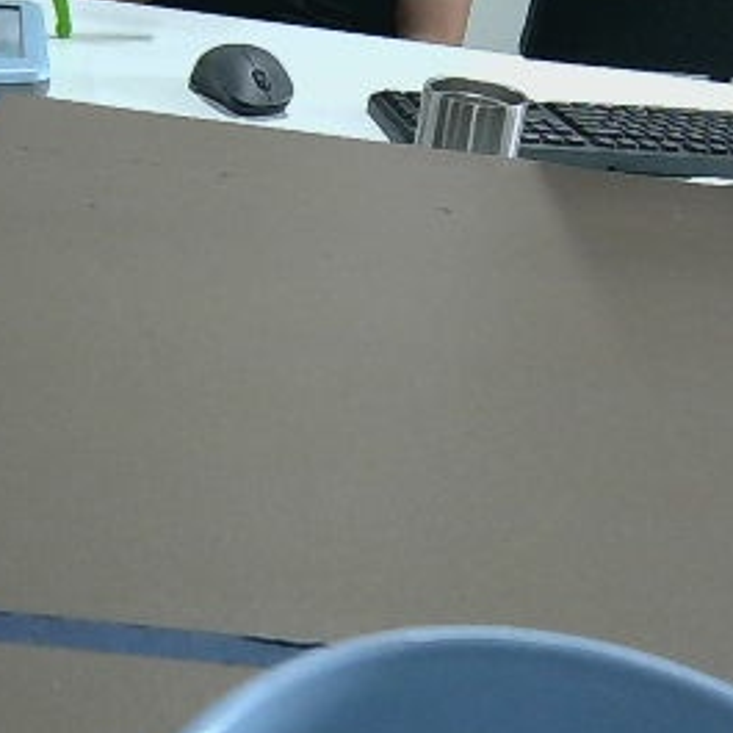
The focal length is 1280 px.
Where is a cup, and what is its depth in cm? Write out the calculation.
Position in the image: (466, 114)
Endpoints: (419, 108), (520, 123)
Size in the image = sqrt((520 - 419)^2 + (123 - 108)^2) = 102 px
Real size ≈ 5.6 cm
Distance = focal length * real size / size in the image = 1280 * 5.6 / 102 = 70.3 cm
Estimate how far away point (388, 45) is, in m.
1.288
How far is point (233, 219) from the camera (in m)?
0.531
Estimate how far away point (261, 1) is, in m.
1.471
